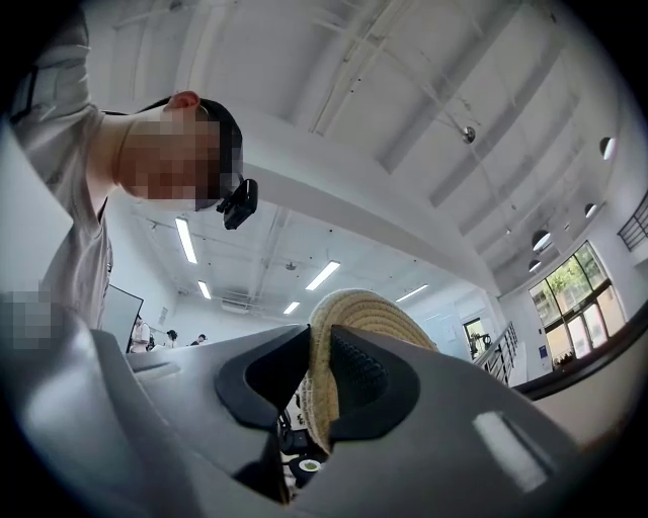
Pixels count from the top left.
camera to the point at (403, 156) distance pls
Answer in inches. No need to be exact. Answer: 73 in.
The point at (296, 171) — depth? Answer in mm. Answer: 882 mm.
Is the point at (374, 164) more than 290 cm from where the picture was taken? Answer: No.
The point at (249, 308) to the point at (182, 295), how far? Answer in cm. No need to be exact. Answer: 274 cm.
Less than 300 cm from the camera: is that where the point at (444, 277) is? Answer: No.
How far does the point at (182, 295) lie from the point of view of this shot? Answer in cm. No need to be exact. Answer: 450 cm.
